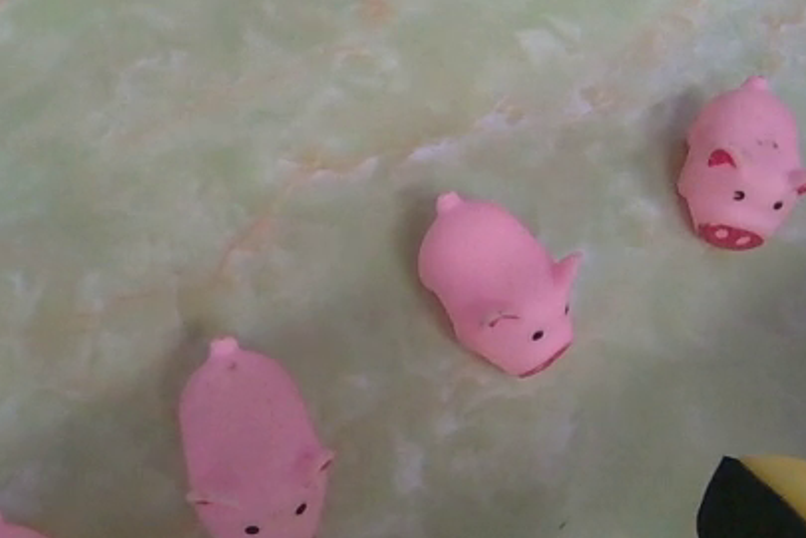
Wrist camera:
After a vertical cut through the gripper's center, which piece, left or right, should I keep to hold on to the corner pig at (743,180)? Right
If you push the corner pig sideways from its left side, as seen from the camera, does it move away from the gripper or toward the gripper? Away from the gripper
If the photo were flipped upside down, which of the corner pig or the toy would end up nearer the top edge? The toy
